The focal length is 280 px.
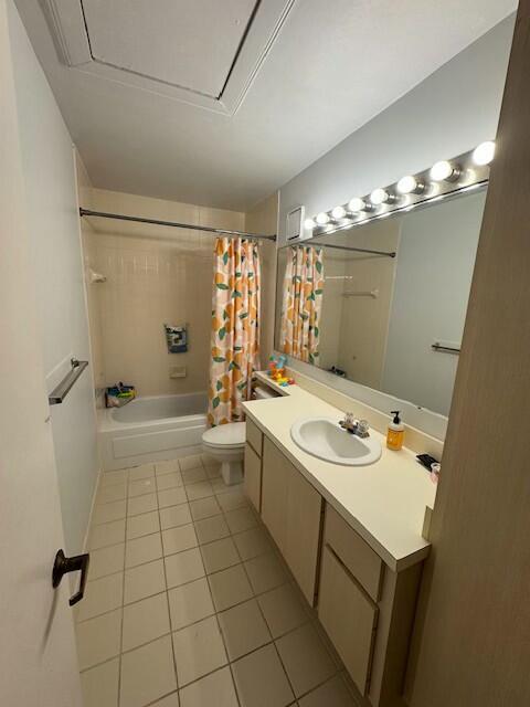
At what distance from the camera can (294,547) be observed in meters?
1.24

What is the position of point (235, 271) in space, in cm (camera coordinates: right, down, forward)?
(-25, -71, 240)

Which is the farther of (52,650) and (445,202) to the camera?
(445,202)

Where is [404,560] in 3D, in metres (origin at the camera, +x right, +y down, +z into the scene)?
(0.37, 0.54, 0.73)

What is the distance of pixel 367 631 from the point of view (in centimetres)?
85

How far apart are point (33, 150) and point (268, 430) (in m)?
1.51

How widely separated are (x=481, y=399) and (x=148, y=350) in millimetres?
2915

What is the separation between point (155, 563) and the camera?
152 centimetres

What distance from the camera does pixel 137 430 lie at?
2332 mm

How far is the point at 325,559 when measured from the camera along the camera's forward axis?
104cm

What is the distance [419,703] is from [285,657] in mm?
546

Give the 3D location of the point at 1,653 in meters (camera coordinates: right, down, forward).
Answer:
(-0.32, 0.37, 0.34)

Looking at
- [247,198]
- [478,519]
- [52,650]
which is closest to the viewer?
[52,650]

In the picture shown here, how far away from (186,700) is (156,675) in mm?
147

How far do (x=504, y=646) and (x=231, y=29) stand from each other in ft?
6.30

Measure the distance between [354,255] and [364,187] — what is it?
354 millimetres

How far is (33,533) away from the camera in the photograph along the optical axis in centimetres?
48

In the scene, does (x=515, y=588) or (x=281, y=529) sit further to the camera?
(x=281, y=529)

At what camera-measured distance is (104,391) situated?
8.93ft

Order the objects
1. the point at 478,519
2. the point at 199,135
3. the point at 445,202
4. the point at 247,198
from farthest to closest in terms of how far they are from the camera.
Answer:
1. the point at 247,198
2. the point at 199,135
3. the point at 445,202
4. the point at 478,519

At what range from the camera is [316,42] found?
1038 mm

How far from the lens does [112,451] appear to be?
2.27m

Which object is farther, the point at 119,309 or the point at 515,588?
the point at 119,309
